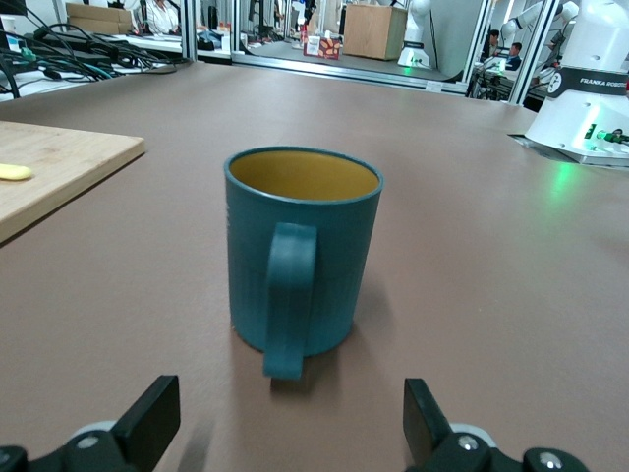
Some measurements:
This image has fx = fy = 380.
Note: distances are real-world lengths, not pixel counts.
* **distance the point at [108, 177] to the point at [46, 56]:** 697 mm.
* **the point at [461, 317] vs the point at [70, 451] farther:** The point at [461, 317].
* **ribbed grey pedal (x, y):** Not in view.
* **cup position in the image:** [302, 262]
